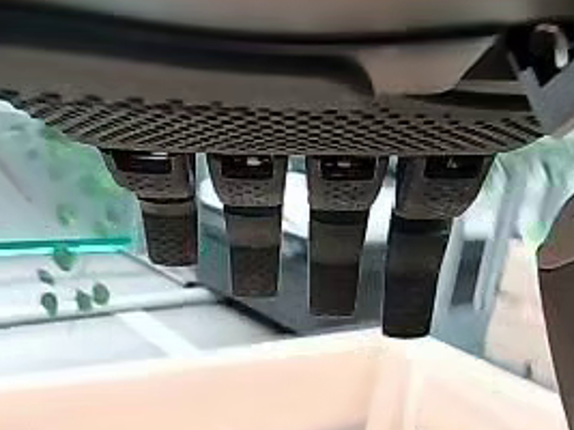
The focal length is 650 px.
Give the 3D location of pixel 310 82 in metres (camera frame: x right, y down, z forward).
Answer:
(0.002, -0.012, 0.066)

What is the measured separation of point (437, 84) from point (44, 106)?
0.138 feet

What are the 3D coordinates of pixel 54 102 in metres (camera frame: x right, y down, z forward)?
(-0.025, -0.012, 0.075)

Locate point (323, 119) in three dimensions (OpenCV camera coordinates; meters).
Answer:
(0.004, -0.011, 0.082)

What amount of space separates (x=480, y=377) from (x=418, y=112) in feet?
1.020

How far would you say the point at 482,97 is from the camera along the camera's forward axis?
0.077m

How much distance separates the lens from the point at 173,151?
0.097 metres

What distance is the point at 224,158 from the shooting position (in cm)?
11.7

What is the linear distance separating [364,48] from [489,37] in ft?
0.034

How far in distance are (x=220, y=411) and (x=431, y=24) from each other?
0.307m

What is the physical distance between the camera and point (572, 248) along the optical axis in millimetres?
79

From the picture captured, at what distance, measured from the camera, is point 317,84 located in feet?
0.219

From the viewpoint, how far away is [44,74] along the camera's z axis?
0.216 ft

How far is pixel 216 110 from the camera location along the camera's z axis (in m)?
0.077

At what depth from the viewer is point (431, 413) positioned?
14.85 inches

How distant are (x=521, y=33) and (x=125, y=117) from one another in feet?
0.141

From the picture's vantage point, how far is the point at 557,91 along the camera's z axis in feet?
0.222
